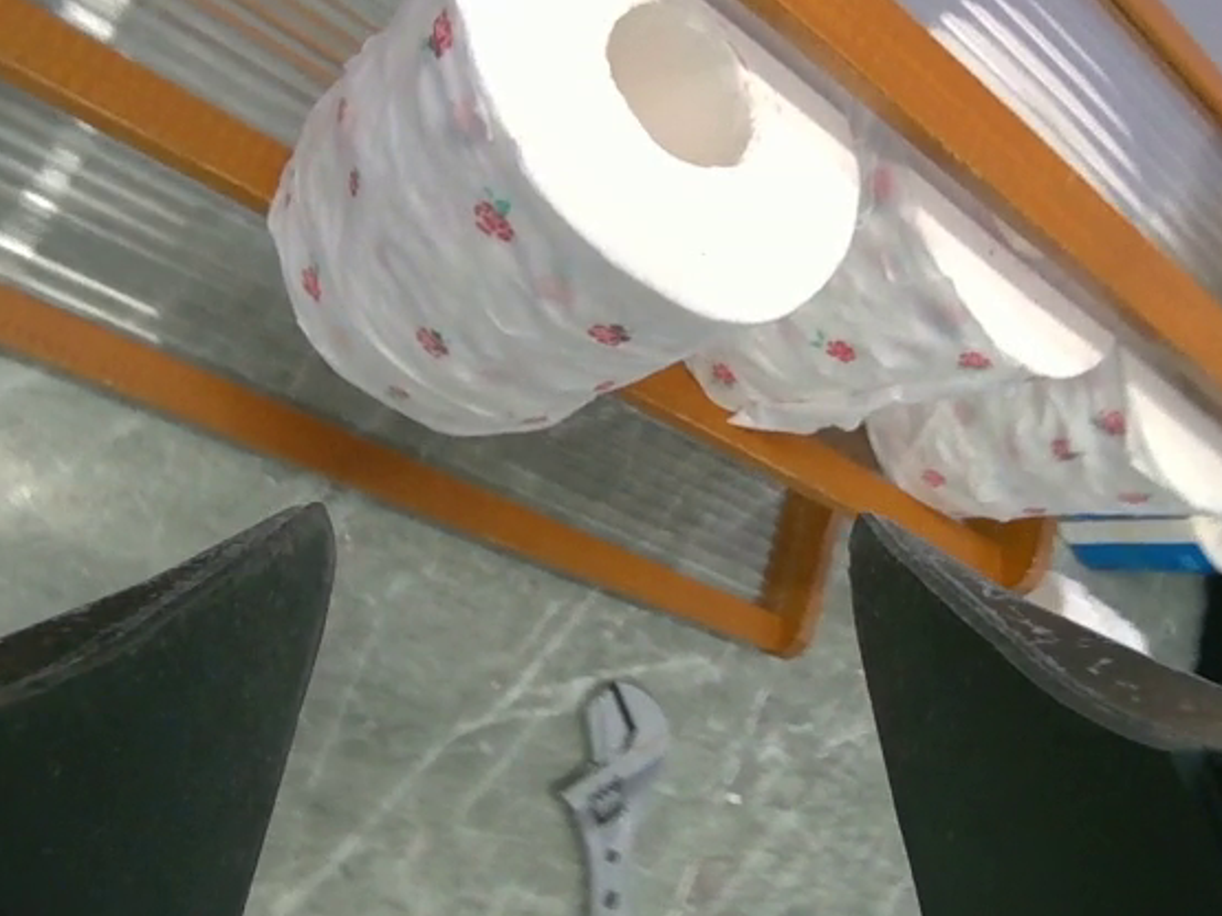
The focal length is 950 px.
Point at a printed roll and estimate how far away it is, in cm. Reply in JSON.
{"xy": [569, 199], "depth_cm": 18.0}
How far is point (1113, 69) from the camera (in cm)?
28.0
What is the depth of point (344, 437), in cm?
40.8
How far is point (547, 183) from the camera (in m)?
0.178
